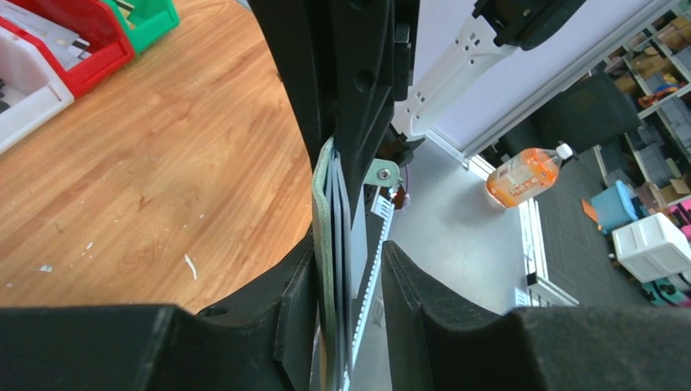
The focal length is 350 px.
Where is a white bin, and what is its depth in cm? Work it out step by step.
Position in the image: (651, 244)
Endpoints: (642, 219), (661, 277)
Size in pixels = √((661 - 642)² + (277 - 219)²) = 61 px
Real size ≈ 50.5 cm
Distance from the camera = focal length · real size / size in pixels = 350 · 50.5 / 61 = 289.8 cm
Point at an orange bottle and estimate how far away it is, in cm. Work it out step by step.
Position in the image: (526, 175)
Endpoints: (518, 153), (543, 191)
Size in pixels = √((543 - 518)² + (191 - 153)²) = 45 px
Real size ≈ 10.6 cm
Distance from the camera = focal length · real size / size in pixels = 350 · 10.6 / 45 = 82.4 cm
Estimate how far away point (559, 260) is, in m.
2.599
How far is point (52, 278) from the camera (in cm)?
34.8
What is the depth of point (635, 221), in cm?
318.7
